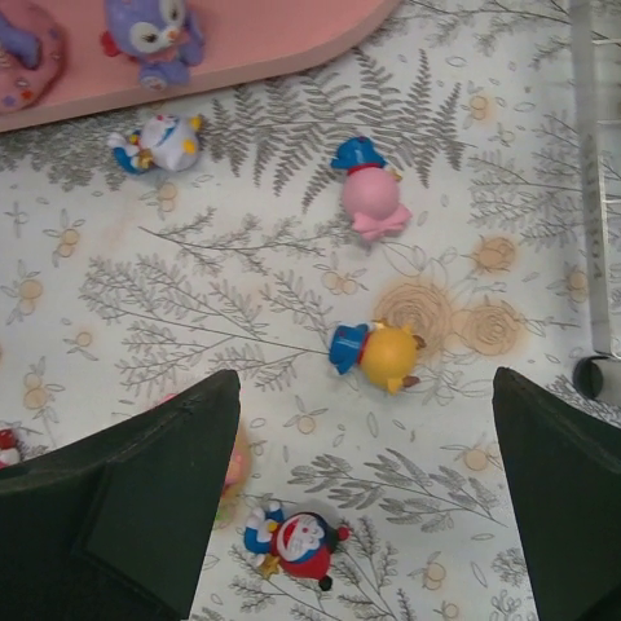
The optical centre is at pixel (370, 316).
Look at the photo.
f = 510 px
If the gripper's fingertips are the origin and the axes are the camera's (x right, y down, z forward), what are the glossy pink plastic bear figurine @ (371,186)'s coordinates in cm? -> (0.2, -8.2, 9.9)
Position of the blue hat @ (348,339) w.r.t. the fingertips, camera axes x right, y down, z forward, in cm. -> (-0.9, -0.8, 9.7)
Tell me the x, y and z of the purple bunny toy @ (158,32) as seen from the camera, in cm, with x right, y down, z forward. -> (-9.2, -12.2, 21.7)
